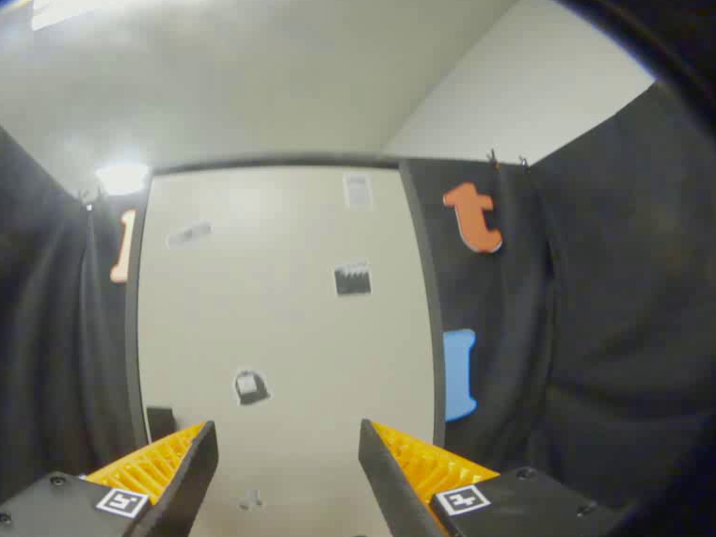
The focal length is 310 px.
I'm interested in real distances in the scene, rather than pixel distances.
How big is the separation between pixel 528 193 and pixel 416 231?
0.896 metres

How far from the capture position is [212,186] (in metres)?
0.361

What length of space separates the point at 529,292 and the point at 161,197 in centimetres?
107.9

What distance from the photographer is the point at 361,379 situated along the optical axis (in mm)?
313

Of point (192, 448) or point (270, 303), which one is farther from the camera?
point (270, 303)

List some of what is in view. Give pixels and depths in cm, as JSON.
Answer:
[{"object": "closed shoe cabinet door", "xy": [290, 324], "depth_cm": 32.1}]

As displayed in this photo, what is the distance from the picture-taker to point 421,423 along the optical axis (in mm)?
305

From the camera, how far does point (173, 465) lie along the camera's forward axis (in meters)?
0.078

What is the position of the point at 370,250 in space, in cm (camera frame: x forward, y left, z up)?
(37.1, -1.5, 2.5)

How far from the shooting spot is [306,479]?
0.843 ft

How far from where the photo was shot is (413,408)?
12.22 inches

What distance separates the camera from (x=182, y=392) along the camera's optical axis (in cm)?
26.4

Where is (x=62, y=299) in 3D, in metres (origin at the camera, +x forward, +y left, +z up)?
(0.697, 1.007, -0.092)

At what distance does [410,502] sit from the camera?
0.220ft

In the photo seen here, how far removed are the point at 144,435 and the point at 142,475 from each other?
0.258 metres

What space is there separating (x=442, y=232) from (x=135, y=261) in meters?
0.947

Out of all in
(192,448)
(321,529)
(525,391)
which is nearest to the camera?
(192,448)

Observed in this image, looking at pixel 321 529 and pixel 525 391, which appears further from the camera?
pixel 525 391
